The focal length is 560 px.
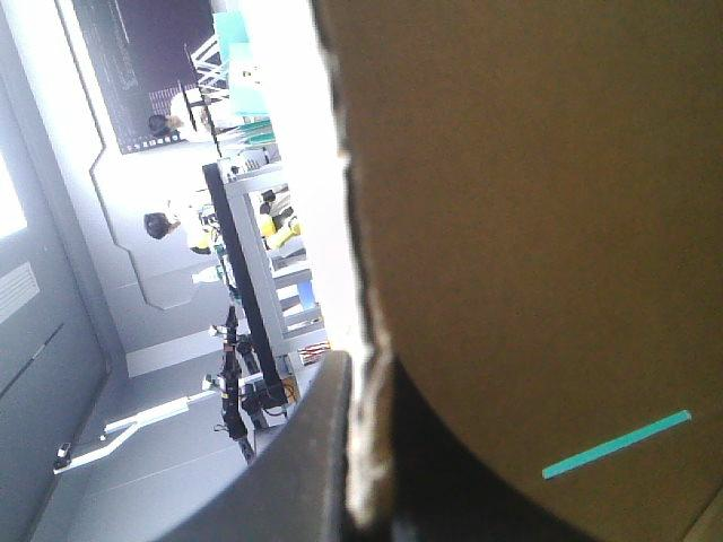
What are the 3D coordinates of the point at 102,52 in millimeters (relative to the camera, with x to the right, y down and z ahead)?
(-2326, -1747, 5157)

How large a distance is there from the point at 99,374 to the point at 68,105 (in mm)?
2547

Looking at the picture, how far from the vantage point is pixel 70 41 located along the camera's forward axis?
16.570ft

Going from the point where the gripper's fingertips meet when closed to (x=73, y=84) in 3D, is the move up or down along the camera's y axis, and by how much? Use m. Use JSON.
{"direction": "up", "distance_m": 1.481}

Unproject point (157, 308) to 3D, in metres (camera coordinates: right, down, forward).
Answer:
(-2.033, 0.671, 5.725)

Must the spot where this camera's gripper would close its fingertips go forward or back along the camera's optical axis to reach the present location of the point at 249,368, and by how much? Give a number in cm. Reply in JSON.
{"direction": "forward", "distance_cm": 237.7}

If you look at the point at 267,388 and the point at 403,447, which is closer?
the point at 403,447

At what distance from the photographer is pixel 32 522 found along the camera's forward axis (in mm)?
3737

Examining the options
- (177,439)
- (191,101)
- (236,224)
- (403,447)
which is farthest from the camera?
(177,439)

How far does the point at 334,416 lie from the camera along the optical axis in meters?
0.09

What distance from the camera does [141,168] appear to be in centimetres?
539.1

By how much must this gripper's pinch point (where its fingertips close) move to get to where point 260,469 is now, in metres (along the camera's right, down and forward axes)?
(-0.014, -0.002, -0.046)

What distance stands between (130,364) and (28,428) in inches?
65.63

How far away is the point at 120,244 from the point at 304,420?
5.87 meters

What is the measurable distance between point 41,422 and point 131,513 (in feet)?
3.27

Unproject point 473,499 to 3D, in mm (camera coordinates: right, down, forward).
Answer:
(14, 30, 66)

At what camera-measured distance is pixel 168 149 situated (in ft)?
17.83

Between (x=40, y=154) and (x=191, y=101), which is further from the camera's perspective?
(x=40, y=154)

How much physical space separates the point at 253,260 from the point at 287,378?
1.646 ft

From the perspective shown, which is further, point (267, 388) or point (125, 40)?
point (125, 40)

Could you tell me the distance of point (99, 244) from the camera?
5.46m

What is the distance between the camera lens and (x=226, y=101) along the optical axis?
10.679 ft

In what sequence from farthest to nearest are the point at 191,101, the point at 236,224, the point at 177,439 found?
the point at 177,439
the point at 191,101
the point at 236,224

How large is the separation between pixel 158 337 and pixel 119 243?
1063 millimetres

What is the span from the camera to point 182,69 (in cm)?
537.2

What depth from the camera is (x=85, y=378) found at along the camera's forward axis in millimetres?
5102

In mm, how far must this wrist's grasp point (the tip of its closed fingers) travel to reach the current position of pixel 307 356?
2154
